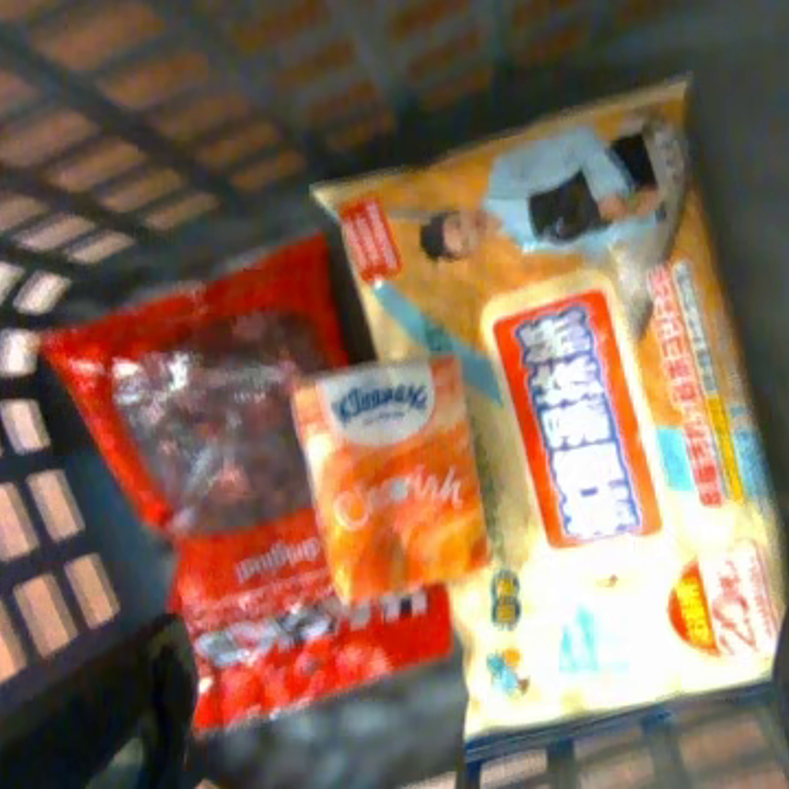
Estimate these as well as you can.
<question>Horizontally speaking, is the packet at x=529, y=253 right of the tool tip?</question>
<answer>Yep</answer>
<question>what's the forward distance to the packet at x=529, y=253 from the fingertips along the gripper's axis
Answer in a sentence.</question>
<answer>Looking down the gripper's axis, the fingertips are behind the packet at x=529, y=253 by 17.8 cm.</answer>
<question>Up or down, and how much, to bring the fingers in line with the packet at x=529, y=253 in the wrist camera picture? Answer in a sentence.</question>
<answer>In the wrist camera image, the vertical offset of the packet at x=529, y=253 from the gripper's pointing line is 0.7 cm up.</answer>
